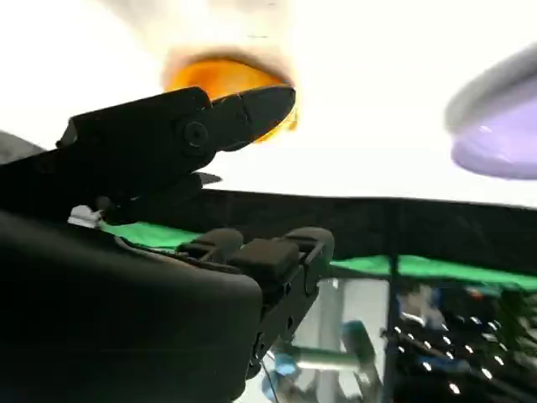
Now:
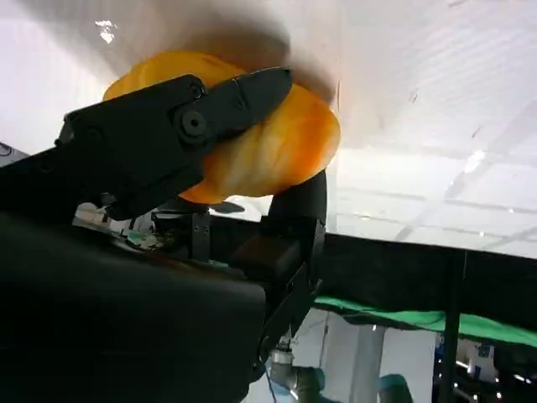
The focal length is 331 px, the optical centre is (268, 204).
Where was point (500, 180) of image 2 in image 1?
[405, 144]
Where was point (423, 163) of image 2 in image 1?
[358, 136]
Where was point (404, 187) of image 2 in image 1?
[348, 153]
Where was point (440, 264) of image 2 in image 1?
[383, 217]
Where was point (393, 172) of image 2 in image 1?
[340, 143]
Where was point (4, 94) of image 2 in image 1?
[49, 98]
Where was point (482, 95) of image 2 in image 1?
[384, 97]
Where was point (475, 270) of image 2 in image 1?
[411, 219]
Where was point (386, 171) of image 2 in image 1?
[335, 142]
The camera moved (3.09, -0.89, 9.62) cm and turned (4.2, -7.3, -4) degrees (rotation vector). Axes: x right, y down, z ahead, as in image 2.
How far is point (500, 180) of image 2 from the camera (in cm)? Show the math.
Same point in image 1: (405, 144)
Lens distortion: small
Corrected for the turn = (405, 144) rotated by (-4.2, 7.3, 4) degrees = (459, 177)
Shift in x = 459 − 500 = -41 px
Pixels from centre = 459 − 268 = 191 px
Depth = (focal length × move right − pixels from centre × move ahead) ÷ shift = (331 × 3.09 − 191 × 9.62) ÷ (-41) = (1022.79 − 1837.42) ÷ (-41) = -814.63 ÷ (-41) = 19.9 cm
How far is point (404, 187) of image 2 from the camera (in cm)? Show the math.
Same point in image 1: (348, 153)
Lens distortion: small
Corrected for the turn = (348, 153) rotated by (-4.2, 7.3, 4) degrees = (396, 183)
Shift in x = 396 − 404 = -8 px, too small to triangulate
Depth ≈ 23.3 cm
